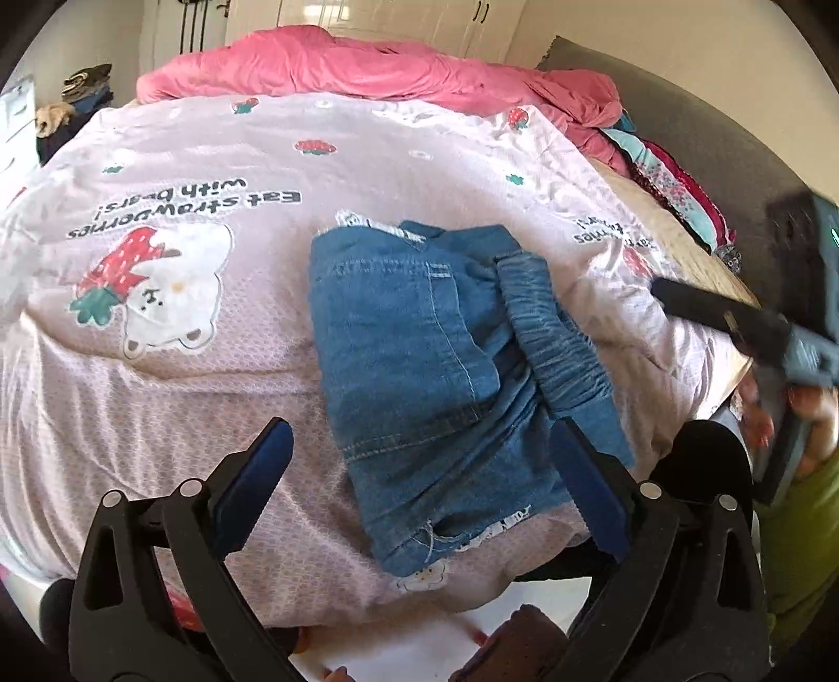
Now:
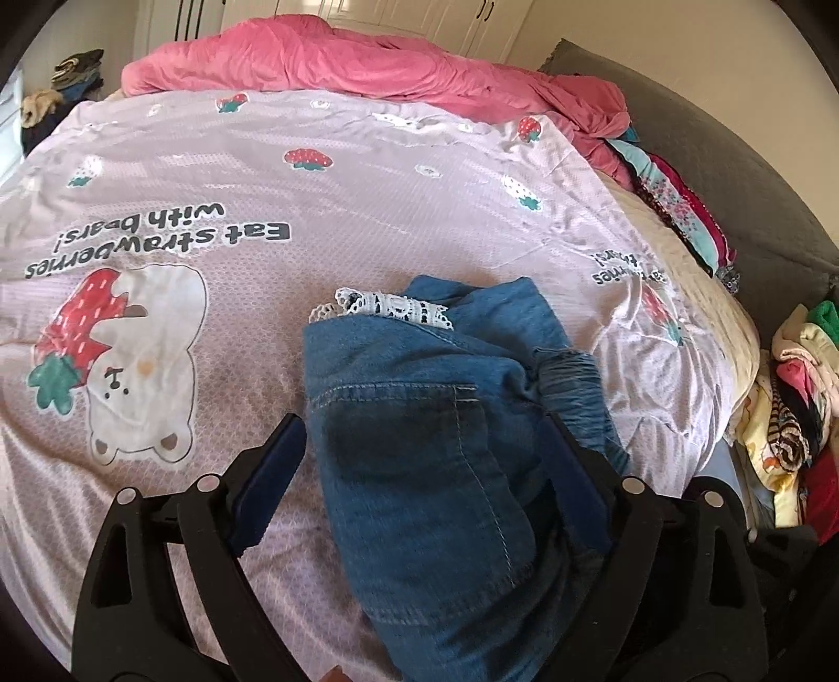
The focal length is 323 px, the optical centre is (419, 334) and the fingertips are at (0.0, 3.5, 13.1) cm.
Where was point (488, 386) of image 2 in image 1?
[459, 273]
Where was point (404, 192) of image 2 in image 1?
[399, 170]
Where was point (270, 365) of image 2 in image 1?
[281, 280]
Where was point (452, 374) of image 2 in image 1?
[423, 260]
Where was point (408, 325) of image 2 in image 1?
[391, 235]
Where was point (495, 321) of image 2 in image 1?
[469, 249]
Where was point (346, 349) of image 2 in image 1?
[341, 245]
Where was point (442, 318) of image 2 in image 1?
[421, 239]
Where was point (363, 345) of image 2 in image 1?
[354, 242]
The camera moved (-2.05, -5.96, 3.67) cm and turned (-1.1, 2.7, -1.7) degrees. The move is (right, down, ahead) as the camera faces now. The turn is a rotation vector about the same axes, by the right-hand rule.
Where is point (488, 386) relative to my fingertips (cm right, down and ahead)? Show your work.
Match in image 1: (459, 273)
Lens distortion: small
Without the rotation = (459, 273) rotated by (1.1, -2.7, 1.7) degrees = (446, 268)
Disparity in y = 268 − 386 = -118 px
Pixels from centre = 268 − 334 = -66 px
Depth = (focal length × move down − pixels from centre × move ahead) ÷ disparity = (323 × (-5.96) − (-66) × 3.67) ÷ (-118) = (-1925.08 − (-242.22)) ÷ (-118) = -1682.86 ÷ (-118) = 14.3 cm
Right of the camera ≈ 3.2 cm
Down from the camera ≈ 2.4 cm
Offset = (right, down, depth) − fingertips = (3.2, 2.4, 14.3) − (0.0, 3.5, 13.1) = (3.2, -1.1, 1.2) cm
If I closed now, would that point be between the fingertips? maybe
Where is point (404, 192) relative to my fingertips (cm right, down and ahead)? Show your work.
Match in image 1: (399, 170)
Lens distortion: too large to triangulate
Depth by eye ≈ 32.1 cm
Right of the camera ≈ -1.5 cm
Down from the camera ≈ -15.1 cm
Offset = (right, down, depth) − fingertips = (-1.5, -15.1, 32.1) − (0.0, 3.5, 13.1) = (-1.5, -18.6, 19.0) cm
If I closed now, would that point be between the fingertips? no
